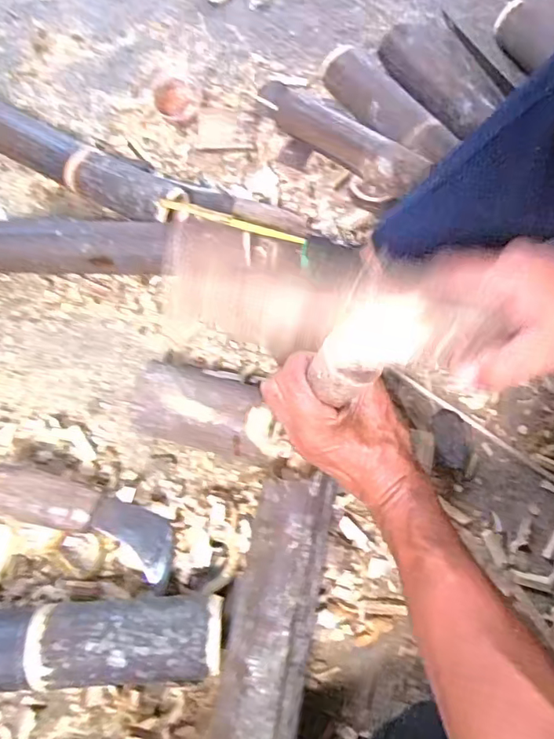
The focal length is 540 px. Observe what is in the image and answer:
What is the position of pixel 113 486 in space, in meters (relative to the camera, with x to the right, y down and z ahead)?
(-0.165, 0.116, 0.575)

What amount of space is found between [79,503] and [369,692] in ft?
1.061

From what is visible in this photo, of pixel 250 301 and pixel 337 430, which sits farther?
pixel 337 430

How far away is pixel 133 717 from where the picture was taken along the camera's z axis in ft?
1.680

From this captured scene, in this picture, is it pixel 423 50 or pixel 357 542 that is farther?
pixel 423 50

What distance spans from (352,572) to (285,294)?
35.1cm

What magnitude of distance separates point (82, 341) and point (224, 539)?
279 mm

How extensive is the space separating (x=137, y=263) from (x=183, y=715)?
0.451m

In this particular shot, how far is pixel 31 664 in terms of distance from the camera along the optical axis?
0.466m

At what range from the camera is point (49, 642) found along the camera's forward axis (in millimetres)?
470

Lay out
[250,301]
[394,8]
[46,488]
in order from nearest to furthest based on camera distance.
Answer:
[250,301] → [46,488] → [394,8]

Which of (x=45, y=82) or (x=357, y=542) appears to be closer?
(x=357, y=542)

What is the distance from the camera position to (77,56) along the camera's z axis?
789 mm

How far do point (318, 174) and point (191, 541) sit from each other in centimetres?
49.0

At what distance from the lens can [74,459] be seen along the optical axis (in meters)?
0.588

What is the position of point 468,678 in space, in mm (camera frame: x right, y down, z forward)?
(106, 168, 304)

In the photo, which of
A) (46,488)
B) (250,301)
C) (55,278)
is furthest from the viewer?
(55,278)

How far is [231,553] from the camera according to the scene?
0.549 m

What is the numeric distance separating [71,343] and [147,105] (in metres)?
0.371

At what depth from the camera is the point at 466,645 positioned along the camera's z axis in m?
0.314

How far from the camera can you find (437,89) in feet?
2.310

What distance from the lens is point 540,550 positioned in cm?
55.5

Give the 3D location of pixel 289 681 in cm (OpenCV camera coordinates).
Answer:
(1.2, 24.8, 45.5)
